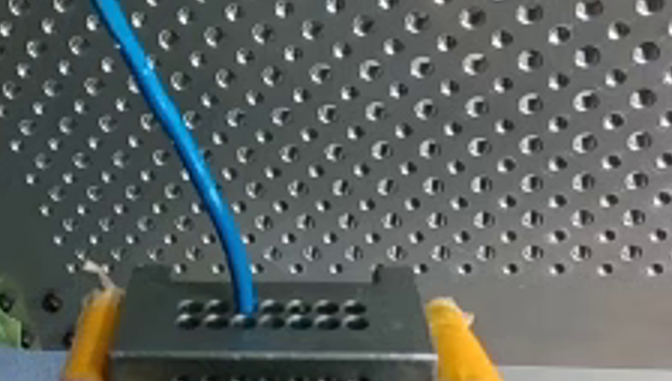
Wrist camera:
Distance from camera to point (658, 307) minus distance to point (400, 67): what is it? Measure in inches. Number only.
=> 2.5
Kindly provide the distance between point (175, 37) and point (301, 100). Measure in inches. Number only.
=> 2.3
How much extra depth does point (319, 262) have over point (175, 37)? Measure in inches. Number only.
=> 2.7
